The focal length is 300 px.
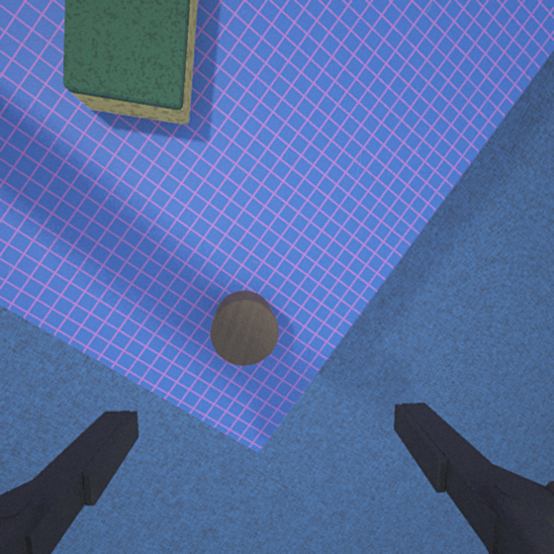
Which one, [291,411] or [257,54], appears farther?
[291,411]

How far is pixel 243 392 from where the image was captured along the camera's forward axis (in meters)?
0.223

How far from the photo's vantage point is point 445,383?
1.006m

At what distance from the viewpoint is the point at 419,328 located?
0.968 meters

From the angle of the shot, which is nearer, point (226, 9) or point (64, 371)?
point (226, 9)

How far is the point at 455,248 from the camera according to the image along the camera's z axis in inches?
37.35

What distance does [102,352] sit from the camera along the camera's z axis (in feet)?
0.677

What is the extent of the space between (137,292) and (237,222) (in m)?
0.084

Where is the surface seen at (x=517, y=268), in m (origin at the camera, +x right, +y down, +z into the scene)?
(0.798, -0.028, 0.986)

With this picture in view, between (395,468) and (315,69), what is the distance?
1206mm

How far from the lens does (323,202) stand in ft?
0.699

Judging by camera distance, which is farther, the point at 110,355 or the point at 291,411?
the point at 291,411

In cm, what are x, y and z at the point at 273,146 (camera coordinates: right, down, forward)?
(-0.2, -8.9, 20.4)

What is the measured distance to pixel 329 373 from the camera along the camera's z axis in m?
0.947

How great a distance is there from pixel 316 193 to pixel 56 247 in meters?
0.177

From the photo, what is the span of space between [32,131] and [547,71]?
1.336 meters

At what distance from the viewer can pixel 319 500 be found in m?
1.000

